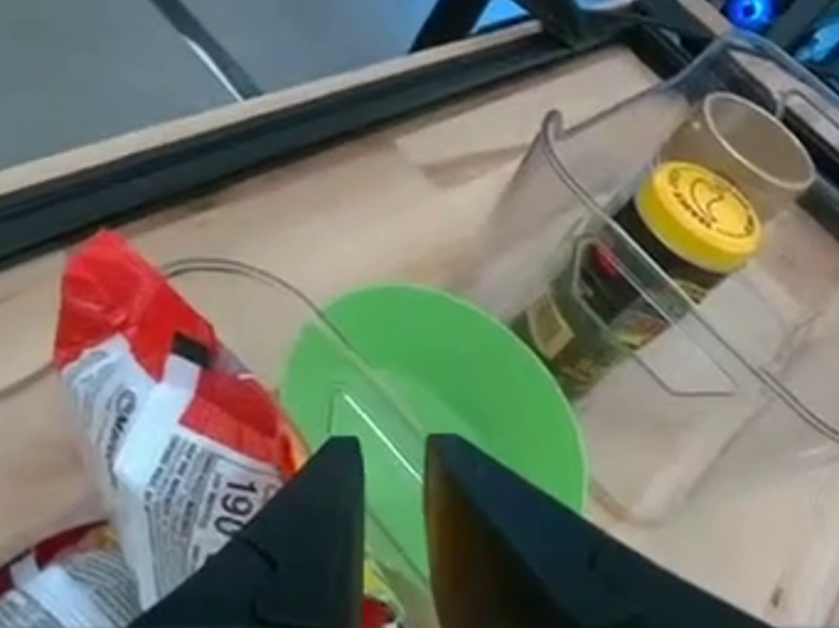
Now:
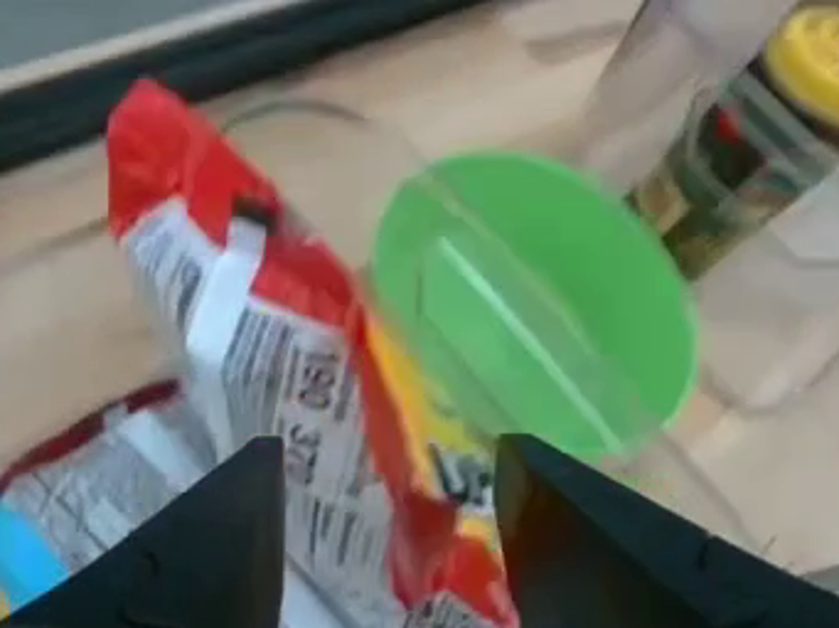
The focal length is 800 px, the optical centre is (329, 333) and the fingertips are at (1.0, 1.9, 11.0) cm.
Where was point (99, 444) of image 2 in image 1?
[6, 603]
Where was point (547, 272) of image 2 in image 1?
[445, 396]
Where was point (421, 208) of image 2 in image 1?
[322, 351]
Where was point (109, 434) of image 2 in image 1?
[17, 592]
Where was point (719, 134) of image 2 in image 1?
[598, 270]
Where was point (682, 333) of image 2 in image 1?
[573, 447]
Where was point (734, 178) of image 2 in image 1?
[609, 313]
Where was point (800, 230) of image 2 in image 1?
[669, 357]
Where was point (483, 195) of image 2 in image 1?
[385, 326]
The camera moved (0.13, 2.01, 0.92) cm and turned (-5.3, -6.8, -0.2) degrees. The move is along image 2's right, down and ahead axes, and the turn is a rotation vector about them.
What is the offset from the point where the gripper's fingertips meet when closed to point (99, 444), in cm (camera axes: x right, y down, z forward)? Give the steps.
Match in image 1: (6, 603)
Lens distortion: small
Corrected for the turn = (6, 603) rotated by (5.3, 6.8, 0.2) degrees = (118, 513)
Parallax in y = 513 − 444 = 69 px
Pixels from centre = 513 − 333 = 180 px
Depth = (focal length × move down − pixels from centre × move ahead) / parallax = (800 × 2.01 − 180 × 0.92) / 69 = (1608 − 165.6) / 69 = 1442.4 / 69 = 20.9 cm
Right of the camera = (x − centre x) × depth / focal length = (99 − 329) × 20.9 / 800 = -6.0 cm
Down from the camera = (y − centre y) × depth / focal length = (444 − 333) × 20.9 / 800 = 2.9 cm
Offset = (right, down, depth) − fingertips = (-6.0, 2.9, 20.9) − (1.0, 1.9, 11.0) = (-7.0, 1.0, 9.9) cm
Would the fingertips close on that exact spot? no
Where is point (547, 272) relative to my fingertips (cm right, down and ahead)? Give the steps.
Match in image 1: (445, 396)
Lens distortion: small
Corrected for the turn = (445, 396) rotated by (5.3, 6.8, 0.2) degrees = (544, 323)
Parallax in y = 323 − 272 = 51 px
Pixels from centre = 323 − 333 = -10 px
Depth = (focal length × move down − pixels from centre × move ahead) / parallax = (800 × 2.01 − (-10) × 0.92) / 51 = (1608 − (-9.2)) / 51 = 1617.2 / 51 = 31.7 cm
Right of the camera = (x − centre x) × depth / focal length = (547 − 329) × 31.7 / 800 = 8.6 cm
Down from the camera = (y − centre y) × depth / focal length = (272 − 333) × 31.7 / 800 = -2.4 cm
Offset = (right, down, depth) − fingertips = (8.6, -2.4, 31.7) − (1.0, 1.9, 11.0) = (7.6, -4.3, 20.7) cm
Would the fingertips close on that exact spot? no
